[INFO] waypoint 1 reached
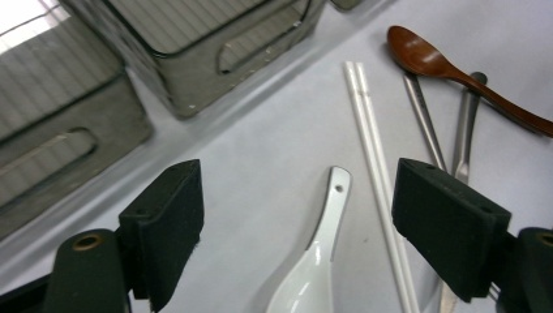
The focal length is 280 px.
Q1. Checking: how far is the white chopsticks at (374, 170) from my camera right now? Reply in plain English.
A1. The camera sees the white chopsticks at (374, 170) at a depth of 8.9 inches.

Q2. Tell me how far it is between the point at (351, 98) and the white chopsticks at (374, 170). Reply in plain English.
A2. The straight-line distance between the point at (351, 98) and the white chopsticks at (374, 170) is 2.6 inches.

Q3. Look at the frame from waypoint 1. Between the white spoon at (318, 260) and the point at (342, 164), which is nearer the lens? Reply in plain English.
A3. Between the point at (342, 164) and the white spoon at (318, 260), the one that comes first in depth is the white spoon at (318, 260).

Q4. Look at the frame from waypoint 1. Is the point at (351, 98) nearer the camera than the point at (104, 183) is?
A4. nope

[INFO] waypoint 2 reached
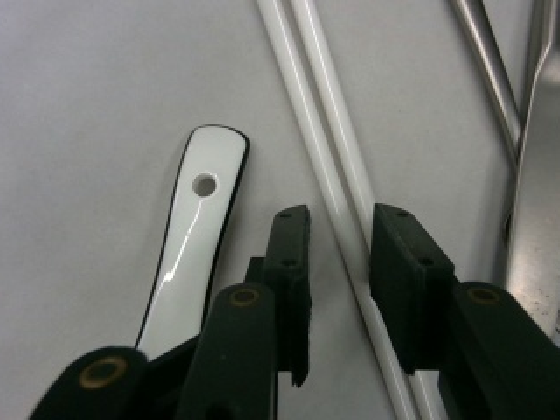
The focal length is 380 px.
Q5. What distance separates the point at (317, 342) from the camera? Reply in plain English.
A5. The z-distance from the camera to the point at (317, 342) is 4.4 inches.

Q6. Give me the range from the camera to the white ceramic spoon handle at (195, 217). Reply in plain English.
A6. The scene depth at the white ceramic spoon handle at (195, 217) is 4.0 inches.

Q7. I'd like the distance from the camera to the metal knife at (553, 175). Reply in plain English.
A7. The z-distance from the camera to the metal knife at (553, 175) is 4.3 inches.

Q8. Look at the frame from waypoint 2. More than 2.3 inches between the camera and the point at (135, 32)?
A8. yep

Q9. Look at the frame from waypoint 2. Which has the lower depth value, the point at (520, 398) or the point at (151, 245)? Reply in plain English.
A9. In the depth comparison of the point at (520, 398) and the point at (151, 245), the closer one is the point at (520, 398).

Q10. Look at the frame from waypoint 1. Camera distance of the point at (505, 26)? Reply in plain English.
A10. The point at (505, 26) sits 12.1 inches from the camera.

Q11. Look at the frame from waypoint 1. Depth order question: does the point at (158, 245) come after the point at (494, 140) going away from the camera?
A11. nope

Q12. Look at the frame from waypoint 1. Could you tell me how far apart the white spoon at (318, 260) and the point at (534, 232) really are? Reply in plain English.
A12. The white spoon at (318, 260) and the point at (534, 232) sit about 5.5 inches from each other.

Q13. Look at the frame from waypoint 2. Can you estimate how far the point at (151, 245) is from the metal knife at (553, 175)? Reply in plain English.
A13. Measured in 3D, the distance from the metal knife at (553, 175) to the point at (151, 245) is 4.8 inches.

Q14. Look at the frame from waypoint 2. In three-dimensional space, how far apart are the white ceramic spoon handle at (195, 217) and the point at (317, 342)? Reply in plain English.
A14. The segment joining the white ceramic spoon handle at (195, 217) and the point at (317, 342) has a length of 2.0 inches.

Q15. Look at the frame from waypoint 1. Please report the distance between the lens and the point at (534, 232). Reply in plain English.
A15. The point at (534, 232) is at a depth of 2.5 inches.

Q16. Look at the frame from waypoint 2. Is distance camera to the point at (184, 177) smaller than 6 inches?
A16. yep

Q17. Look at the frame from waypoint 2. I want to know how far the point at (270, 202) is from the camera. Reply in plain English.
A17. The depth of the point at (270, 202) is 4.5 inches.

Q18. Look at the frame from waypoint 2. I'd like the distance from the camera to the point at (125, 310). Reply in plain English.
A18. Judging by eye, the point at (125, 310) is 4.4 inches from the camera.

